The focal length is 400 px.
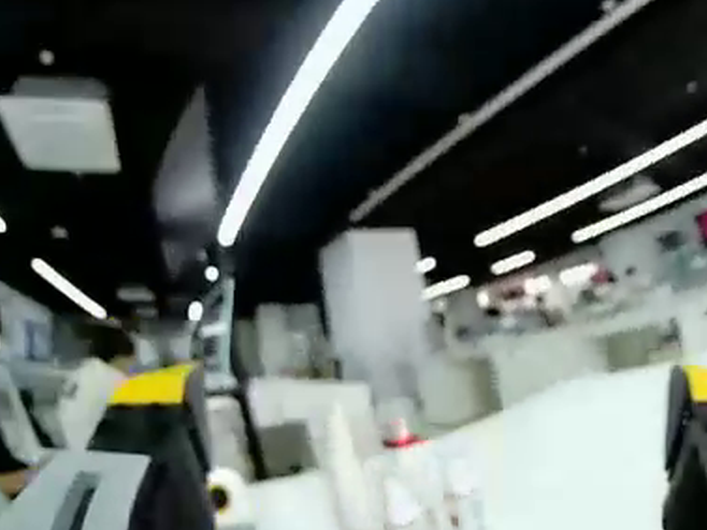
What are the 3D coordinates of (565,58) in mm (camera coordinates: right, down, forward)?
(1449, -1428, 2216)

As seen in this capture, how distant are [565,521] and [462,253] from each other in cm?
559.9

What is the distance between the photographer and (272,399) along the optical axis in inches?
84.33

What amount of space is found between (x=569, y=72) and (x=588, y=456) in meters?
3.115

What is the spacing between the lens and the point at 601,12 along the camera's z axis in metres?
1.909

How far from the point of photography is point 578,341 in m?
2.364

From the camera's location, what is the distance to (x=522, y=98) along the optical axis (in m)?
2.949

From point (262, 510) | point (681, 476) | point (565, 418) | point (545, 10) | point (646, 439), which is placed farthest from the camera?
point (545, 10)

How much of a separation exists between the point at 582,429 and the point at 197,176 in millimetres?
981

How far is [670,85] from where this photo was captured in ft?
8.222

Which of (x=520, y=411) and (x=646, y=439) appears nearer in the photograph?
(x=646, y=439)

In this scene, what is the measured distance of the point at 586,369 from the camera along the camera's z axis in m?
2.301

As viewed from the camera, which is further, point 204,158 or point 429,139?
point 429,139

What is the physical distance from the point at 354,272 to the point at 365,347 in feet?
2.961

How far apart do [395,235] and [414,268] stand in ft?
1.680

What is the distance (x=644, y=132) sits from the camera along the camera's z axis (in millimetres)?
3253

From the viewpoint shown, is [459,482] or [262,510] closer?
[459,482]

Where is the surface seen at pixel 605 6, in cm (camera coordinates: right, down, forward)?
(145.0, -152.6, 164.3)

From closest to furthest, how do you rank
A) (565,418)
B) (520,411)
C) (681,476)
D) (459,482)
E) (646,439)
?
(681,476) → (459,482) → (646,439) → (565,418) → (520,411)

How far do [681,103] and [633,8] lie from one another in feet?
6.193

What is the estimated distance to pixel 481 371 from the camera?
334.9 centimetres

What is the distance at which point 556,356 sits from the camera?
2.497 meters

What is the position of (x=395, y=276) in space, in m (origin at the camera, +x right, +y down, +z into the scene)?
(0.507, 0.137, 4.835)
